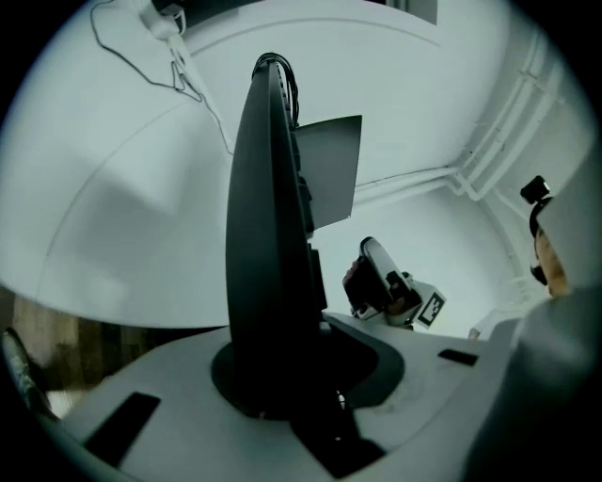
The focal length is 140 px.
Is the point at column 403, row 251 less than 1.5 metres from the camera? Yep.
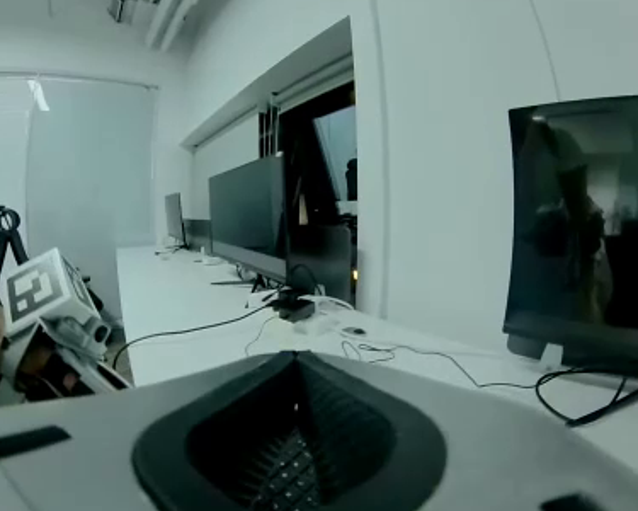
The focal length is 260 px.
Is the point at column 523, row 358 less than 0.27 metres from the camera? Nope.
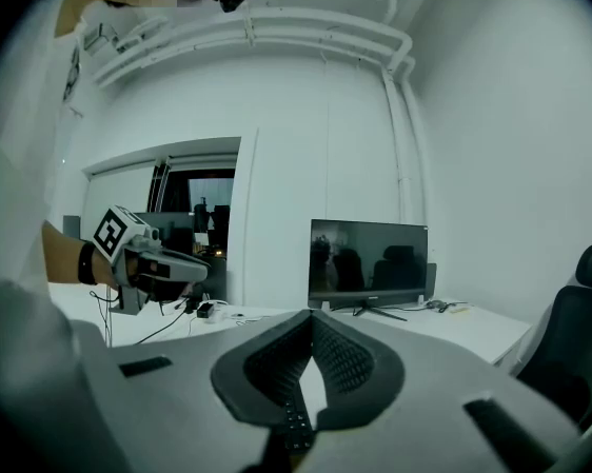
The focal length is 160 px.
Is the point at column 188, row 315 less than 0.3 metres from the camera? Nope.
